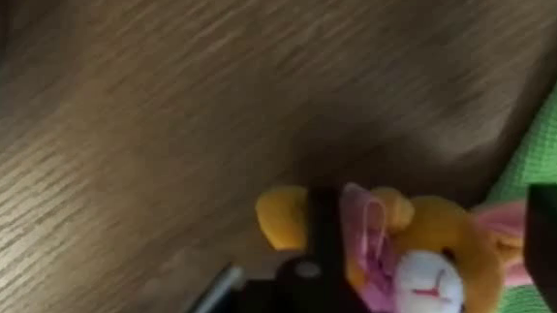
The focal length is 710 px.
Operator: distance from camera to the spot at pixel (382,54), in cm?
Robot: 17.1 cm
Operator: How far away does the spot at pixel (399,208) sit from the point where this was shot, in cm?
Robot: 16.2 cm
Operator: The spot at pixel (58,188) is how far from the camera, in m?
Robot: 0.189 m
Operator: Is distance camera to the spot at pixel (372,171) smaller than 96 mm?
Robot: No
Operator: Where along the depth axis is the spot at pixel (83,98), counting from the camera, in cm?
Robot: 17.5 cm
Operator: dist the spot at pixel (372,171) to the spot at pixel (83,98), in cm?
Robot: 7.5 cm
